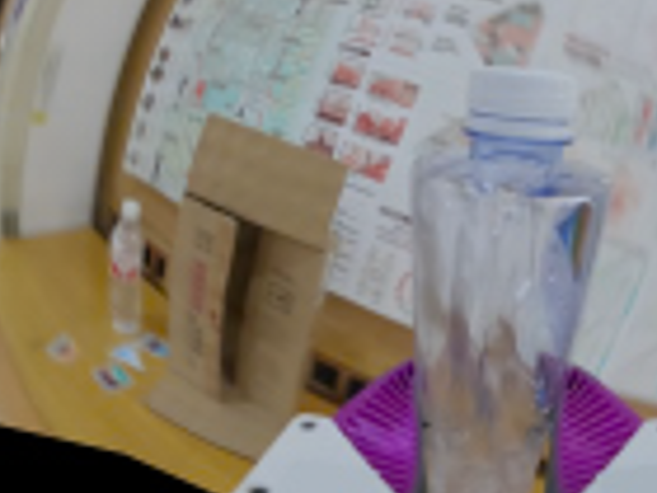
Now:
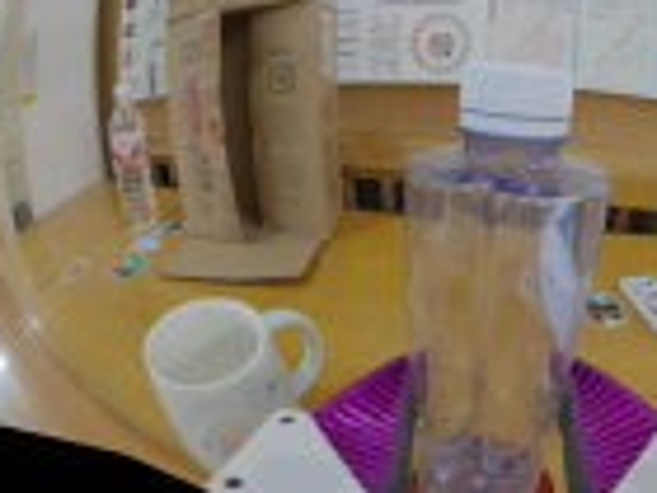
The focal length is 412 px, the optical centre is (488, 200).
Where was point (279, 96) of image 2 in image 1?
[274, 310]
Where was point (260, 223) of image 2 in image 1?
[234, 384]
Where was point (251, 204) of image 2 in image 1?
[229, 365]
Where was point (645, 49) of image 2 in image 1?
[596, 345]
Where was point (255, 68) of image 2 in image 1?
[258, 273]
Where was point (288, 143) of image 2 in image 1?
[274, 348]
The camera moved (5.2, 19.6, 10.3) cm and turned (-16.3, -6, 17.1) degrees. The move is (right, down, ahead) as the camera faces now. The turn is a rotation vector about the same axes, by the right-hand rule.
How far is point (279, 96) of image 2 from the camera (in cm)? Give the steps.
Match in image 1: (274, 310)
Lens distortion: too large to triangulate
Estimated depth ≈ 43.5 cm
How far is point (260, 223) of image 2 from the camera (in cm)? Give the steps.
Match in image 1: (234, 384)
Lens distortion: too large to triangulate
Estimated depth ≈ 51.6 cm
